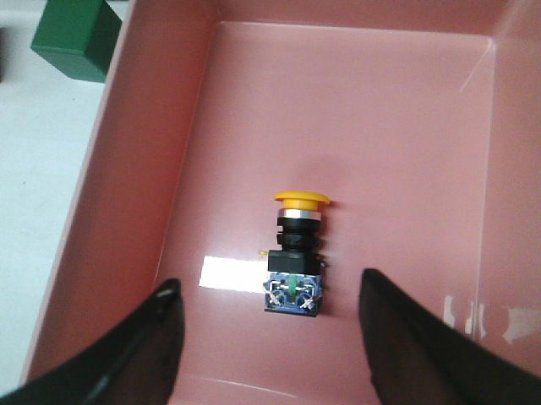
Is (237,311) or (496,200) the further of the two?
(237,311)

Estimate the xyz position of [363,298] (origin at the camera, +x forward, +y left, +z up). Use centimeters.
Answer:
(12.6, -2.9, -3.2)

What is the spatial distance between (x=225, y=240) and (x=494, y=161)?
188 mm

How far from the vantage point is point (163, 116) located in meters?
0.285

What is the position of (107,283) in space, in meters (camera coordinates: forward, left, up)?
(0.250, 0.096, -0.055)

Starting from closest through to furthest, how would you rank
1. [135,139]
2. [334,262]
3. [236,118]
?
[135,139]
[334,262]
[236,118]

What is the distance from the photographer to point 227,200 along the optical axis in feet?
1.008

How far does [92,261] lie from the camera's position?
0.234m

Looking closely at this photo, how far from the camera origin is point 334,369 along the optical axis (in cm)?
27.1

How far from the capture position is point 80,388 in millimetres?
70

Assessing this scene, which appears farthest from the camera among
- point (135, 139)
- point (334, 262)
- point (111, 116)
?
point (334, 262)

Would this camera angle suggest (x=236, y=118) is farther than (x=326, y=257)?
Yes

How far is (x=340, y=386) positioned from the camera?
26.8 centimetres

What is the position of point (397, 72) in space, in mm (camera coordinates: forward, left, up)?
(306, -95, 88)

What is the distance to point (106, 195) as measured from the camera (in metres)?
0.239

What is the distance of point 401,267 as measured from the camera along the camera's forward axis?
0.277 meters

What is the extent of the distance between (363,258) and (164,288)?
193 mm

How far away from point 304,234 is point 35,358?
0.523 feet

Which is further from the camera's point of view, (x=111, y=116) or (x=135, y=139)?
(x=135, y=139)

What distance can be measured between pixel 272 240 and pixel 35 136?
222 mm

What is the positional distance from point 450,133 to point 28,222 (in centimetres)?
32.8

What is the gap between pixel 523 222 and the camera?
0.223 meters

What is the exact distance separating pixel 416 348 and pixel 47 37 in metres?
0.331
